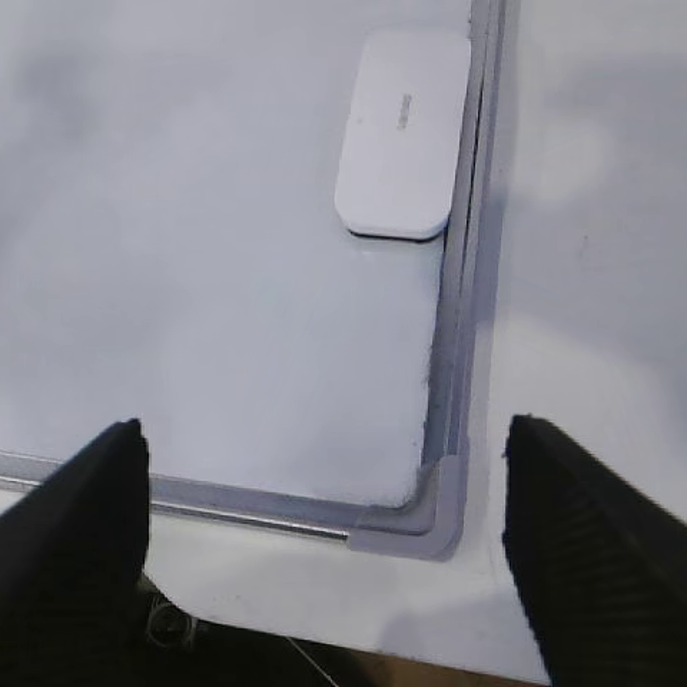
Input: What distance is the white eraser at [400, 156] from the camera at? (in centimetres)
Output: Depth: 36.5 cm.
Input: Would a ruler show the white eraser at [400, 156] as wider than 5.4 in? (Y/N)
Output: N
